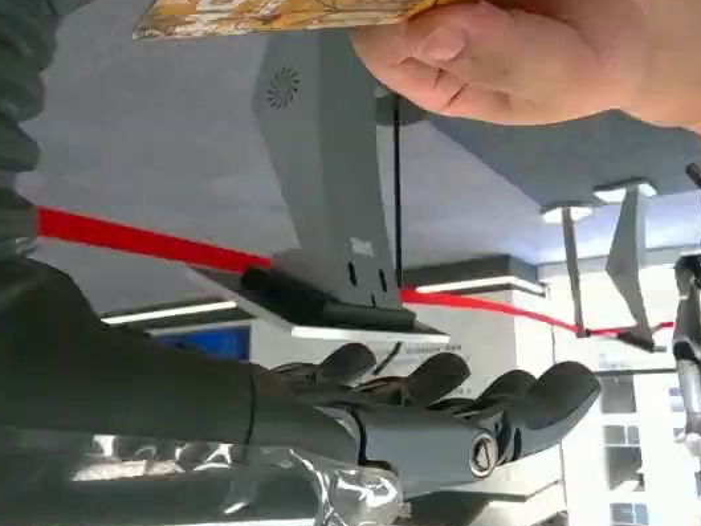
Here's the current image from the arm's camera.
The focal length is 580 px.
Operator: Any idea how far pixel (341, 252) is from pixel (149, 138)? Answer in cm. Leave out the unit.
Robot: 192.5
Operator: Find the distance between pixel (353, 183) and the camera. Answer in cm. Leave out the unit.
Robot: 119.1
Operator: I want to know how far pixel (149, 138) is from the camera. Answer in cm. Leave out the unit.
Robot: 271.6
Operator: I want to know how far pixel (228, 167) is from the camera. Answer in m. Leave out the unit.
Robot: 3.084
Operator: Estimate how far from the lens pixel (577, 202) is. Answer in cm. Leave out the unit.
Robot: 360.2
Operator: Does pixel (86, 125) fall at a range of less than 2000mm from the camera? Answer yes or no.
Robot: No
